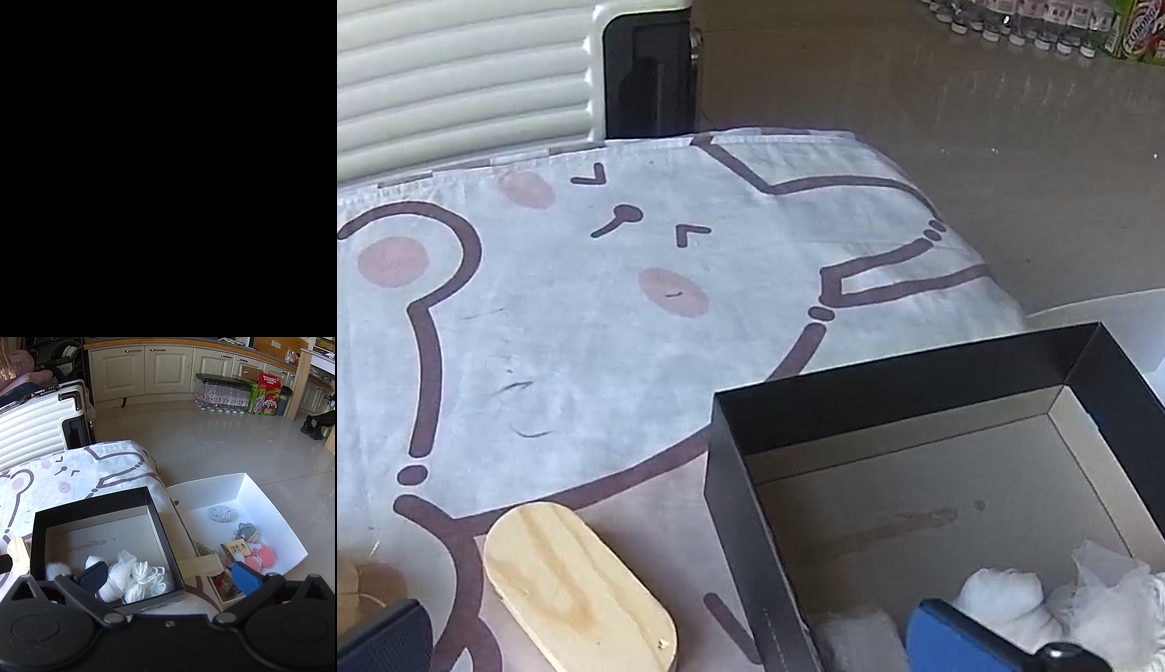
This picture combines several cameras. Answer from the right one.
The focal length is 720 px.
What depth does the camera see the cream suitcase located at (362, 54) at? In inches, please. roughly 15.4 in
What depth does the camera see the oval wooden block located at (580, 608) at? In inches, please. roughly 9.7 in
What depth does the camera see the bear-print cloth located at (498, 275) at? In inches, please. roughly 15.9 in
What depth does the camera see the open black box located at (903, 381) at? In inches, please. roughly 11.9 in
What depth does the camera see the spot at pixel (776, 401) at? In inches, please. roughly 11.0 in
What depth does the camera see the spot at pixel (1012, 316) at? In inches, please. roughly 16.9 in
